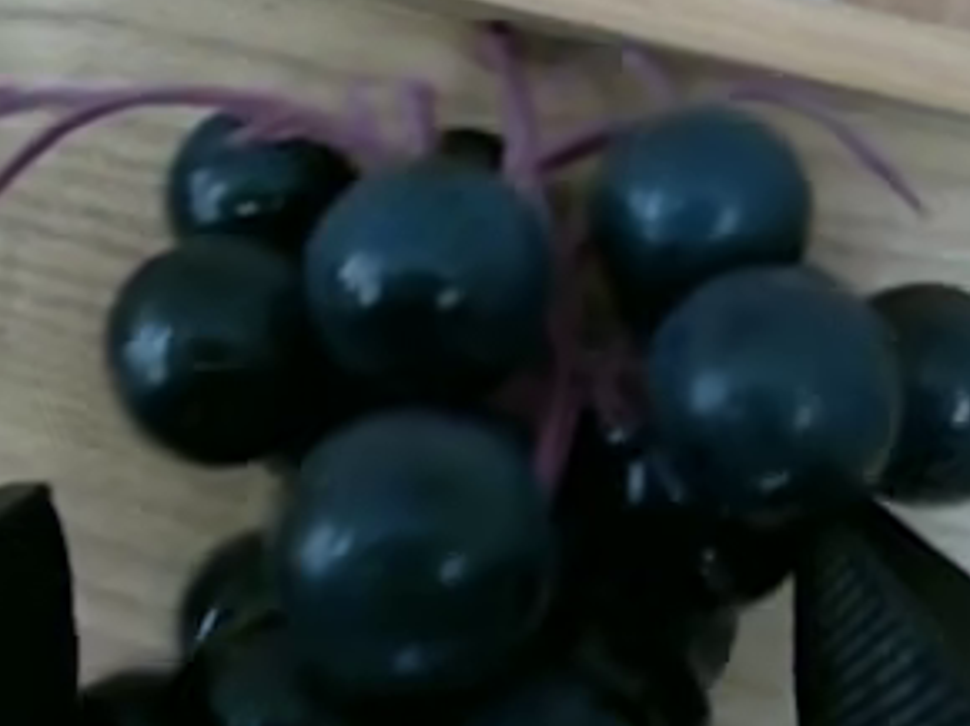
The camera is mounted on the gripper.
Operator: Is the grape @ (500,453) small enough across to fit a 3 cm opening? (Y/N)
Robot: Y
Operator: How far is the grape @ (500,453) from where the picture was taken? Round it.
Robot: Somewhere near 0.09 m.
